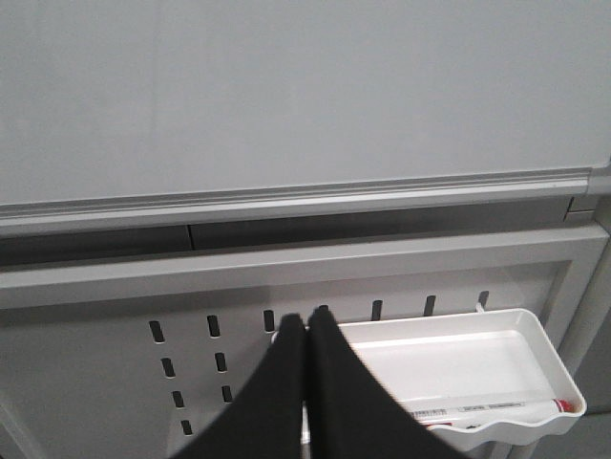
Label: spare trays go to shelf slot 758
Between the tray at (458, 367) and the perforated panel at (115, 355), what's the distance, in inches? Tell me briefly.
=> roughly 9.8 in
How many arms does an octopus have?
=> An octopus has eight arms.
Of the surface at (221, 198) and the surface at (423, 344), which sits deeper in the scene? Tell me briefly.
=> The surface at (423, 344), I'd say.
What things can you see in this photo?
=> There is a grey surface with a metal rail below it, a panel with slots, a white tray holding a thin item with some red on it, and a dark gripper.
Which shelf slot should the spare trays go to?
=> Slot 758
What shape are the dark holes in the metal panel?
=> They are small upright rectangles.
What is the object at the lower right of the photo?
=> A white tray
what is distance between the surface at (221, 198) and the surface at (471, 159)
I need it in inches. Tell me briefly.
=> That's roughly 5.9 in.
